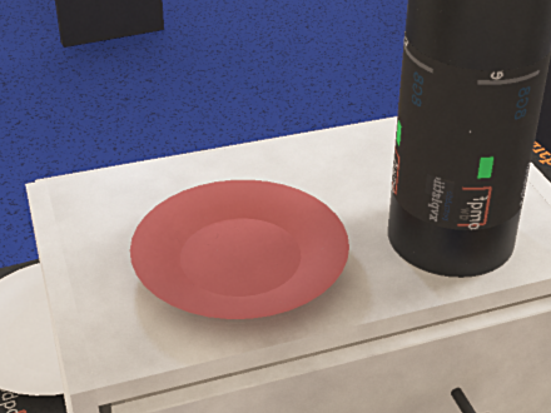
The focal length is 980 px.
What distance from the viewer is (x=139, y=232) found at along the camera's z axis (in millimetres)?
652

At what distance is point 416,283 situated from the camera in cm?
63.3

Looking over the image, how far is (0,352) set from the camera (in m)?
0.957

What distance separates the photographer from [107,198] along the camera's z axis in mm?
706

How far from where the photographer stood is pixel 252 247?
65.6cm

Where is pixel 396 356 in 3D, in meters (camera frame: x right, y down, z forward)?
(0.076, 0.094, 0.613)

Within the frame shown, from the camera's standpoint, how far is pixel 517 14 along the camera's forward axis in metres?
0.524

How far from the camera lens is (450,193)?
59.8cm

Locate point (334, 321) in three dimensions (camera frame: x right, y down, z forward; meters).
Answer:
(0.037, 0.071, 0.606)

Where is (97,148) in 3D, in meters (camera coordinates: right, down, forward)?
(-0.510, -0.167, 2.822)

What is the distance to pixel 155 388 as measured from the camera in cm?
57.9

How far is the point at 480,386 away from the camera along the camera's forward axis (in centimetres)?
66.0
